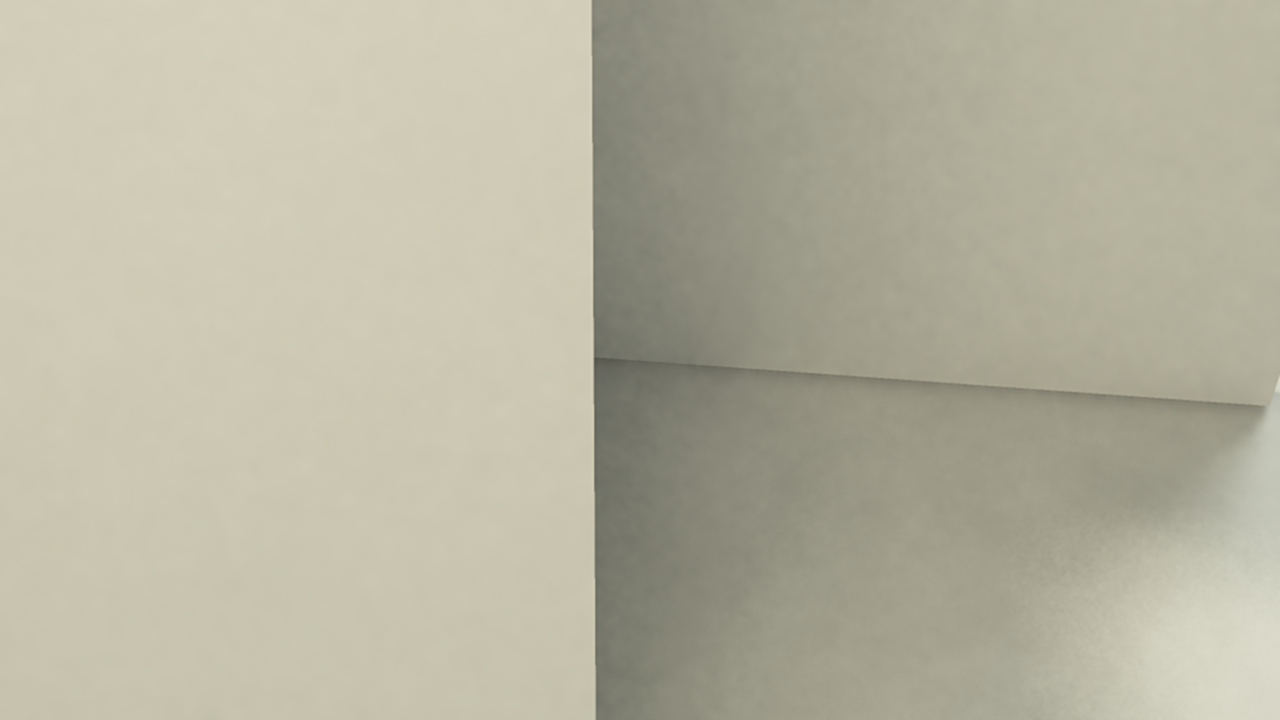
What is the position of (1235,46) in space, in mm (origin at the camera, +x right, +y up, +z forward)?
(237, 125, 906)

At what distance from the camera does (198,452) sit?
0.608 m

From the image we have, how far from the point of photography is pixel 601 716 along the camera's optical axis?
93.4cm

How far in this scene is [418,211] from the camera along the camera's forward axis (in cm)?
54.8

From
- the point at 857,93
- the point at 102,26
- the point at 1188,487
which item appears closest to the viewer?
the point at 102,26

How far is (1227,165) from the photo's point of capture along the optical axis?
3.119ft

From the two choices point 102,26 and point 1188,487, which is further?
point 1188,487

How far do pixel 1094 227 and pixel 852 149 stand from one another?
0.113 m

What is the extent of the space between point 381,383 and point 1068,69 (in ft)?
1.401

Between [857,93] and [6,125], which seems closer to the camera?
[6,125]

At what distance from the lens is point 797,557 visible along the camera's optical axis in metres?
0.992

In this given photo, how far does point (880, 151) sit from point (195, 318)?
452mm

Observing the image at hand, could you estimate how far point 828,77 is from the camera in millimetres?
936

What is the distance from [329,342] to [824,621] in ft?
1.428

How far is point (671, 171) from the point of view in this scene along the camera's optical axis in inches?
38.61

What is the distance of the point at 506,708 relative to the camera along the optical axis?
2.296 ft

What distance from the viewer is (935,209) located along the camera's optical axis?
3.225 feet

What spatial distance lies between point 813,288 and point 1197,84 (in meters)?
0.197

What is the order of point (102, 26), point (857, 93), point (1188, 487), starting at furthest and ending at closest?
point (1188, 487) → point (857, 93) → point (102, 26)

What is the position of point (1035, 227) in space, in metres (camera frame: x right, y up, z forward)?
(0.171, 0.057, 0.985)

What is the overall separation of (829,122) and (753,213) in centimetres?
6.2

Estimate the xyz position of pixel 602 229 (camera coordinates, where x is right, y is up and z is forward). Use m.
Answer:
(-0.017, 0.058, 1.009)

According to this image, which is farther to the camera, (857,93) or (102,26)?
(857,93)
